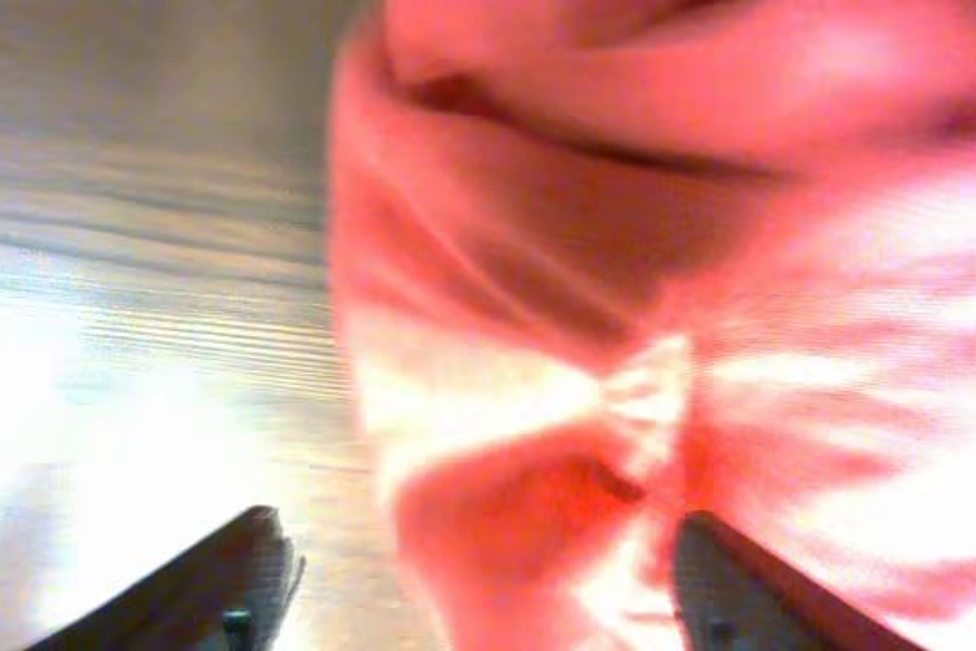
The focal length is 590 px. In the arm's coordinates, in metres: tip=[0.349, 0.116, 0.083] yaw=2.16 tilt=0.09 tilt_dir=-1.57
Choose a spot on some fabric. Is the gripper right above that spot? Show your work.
Fabric: pixel (696, 207)
Spot straight below the gripper: (499, 335)
Error right in the image ≈ 0.054 m
Error up in the image ≈ 0.037 m
Image right, in the arm's axes = (cos(yaw), sin(yaw)) = (cos(2.16), sin(2.16)) = (-0.556, 0.831)
Image up, in the arm's axes = (-sin(yaw), cos(yaw)) = (-0.831, -0.556)
Move = error right · image right + error up · image up = 0.054 · (-0.556, 0.831) + 0.037 · (-0.831, -0.556) = (-0.061, 0.024) m
Goal = tip + move = (0.349, 0.116) + (-0.061, 0.024) = (0.288, 0.140) m
Distance to move = √((-0.061)² + 0.024²) = 0.066 m
Lined up (within 0.02 m)? 0.066 ≥ 0.02, so no
